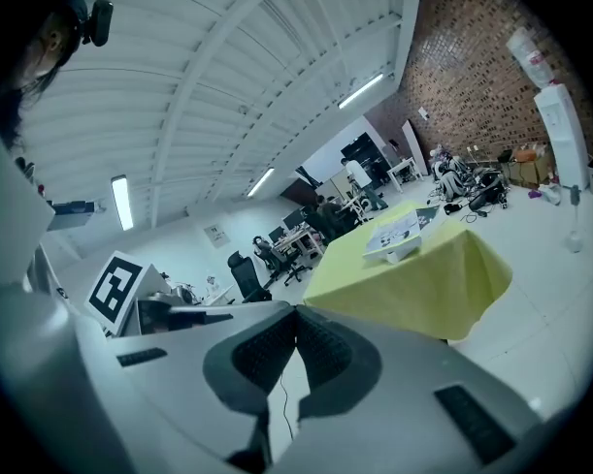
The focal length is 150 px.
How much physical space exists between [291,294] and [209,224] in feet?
8.773

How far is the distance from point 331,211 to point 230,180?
2.800m

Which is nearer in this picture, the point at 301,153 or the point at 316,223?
the point at 316,223

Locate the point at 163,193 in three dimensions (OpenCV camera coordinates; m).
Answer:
(-2.611, -0.862, 2.228)

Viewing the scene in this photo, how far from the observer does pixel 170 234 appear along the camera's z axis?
8.777 feet

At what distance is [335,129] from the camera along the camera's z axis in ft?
11.719

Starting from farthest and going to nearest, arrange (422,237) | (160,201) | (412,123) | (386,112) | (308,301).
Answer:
(386,112) > (412,123) > (160,201) > (308,301) > (422,237)

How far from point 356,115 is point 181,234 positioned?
5416mm

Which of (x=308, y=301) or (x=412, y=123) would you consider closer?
(x=308, y=301)

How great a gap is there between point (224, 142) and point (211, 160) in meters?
0.461

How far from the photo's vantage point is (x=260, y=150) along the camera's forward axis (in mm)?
3221

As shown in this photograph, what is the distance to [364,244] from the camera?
2.131 ft

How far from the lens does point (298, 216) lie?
3.846 meters

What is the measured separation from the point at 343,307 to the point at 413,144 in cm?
556.0

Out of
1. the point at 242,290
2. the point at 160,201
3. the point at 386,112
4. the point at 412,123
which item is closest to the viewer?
the point at 242,290

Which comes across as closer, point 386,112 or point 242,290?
point 242,290

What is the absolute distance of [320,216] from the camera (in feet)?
7.999

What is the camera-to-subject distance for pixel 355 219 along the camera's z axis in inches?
105.89

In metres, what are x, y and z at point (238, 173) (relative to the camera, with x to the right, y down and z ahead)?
(-1.515, -1.675, 3.501)

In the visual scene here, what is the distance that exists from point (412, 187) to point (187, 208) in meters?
6.057

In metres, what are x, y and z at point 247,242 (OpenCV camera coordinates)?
(-1.365, 0.164, 4.007)

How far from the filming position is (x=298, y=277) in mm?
2970

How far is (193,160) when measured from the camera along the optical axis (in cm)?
212.7
